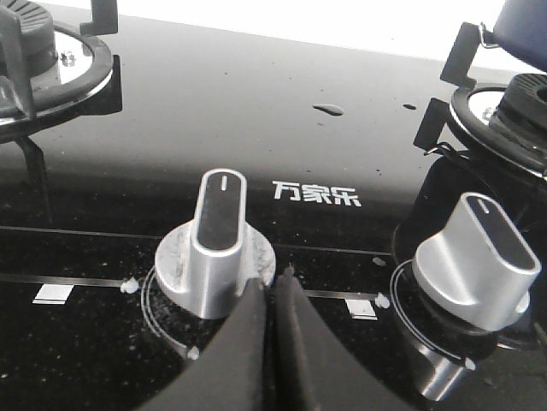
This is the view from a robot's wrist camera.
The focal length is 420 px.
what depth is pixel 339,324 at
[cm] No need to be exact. 16 cm
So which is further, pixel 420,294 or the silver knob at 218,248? Pixel 420,294
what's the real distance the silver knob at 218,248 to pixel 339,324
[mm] 63 mm
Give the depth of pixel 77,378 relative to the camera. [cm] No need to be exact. 13 cm
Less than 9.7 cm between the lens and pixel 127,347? No
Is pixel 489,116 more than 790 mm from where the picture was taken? No
